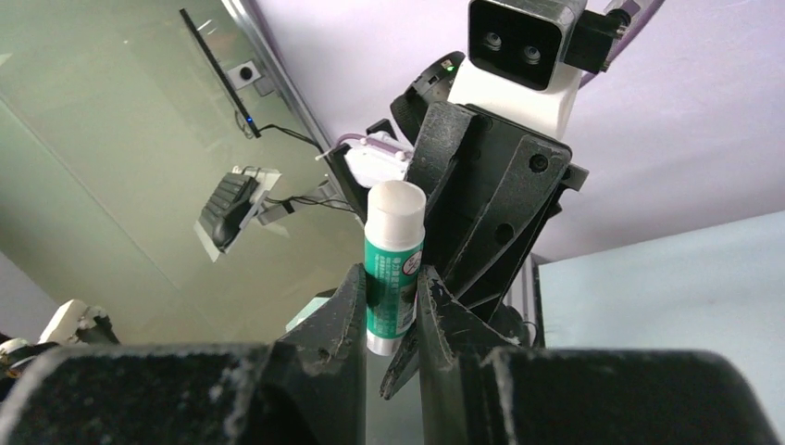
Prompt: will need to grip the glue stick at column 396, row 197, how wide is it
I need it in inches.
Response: Approximately 0.7 inches.

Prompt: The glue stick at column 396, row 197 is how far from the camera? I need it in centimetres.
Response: Approximately 11.3 centimetres.

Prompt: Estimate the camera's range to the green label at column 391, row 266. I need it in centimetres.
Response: Approximately 12.0 centimetres.

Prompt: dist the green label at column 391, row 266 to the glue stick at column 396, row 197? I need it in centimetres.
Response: Approximately 2.2 centimetres.

